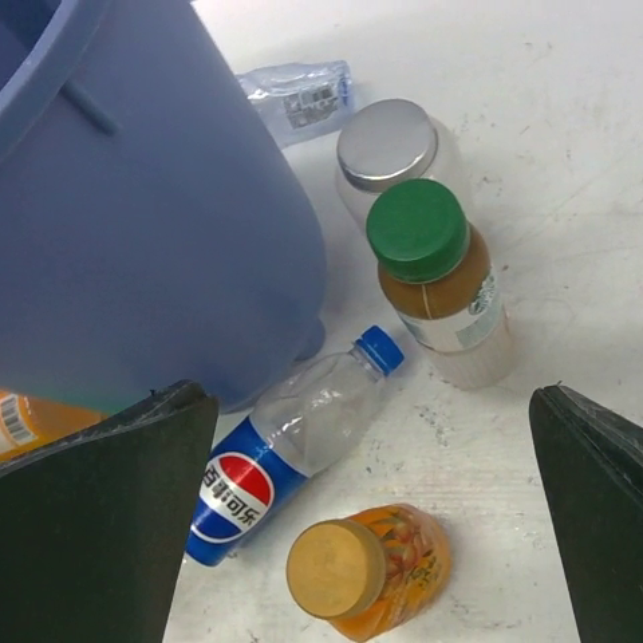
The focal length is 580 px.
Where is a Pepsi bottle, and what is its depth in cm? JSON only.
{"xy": [304, 427], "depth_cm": 34.9}
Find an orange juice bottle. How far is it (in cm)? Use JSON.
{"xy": [367, 559], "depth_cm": 24.1}
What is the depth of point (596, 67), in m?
0.43
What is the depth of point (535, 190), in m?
0.41
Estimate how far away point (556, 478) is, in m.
0.13
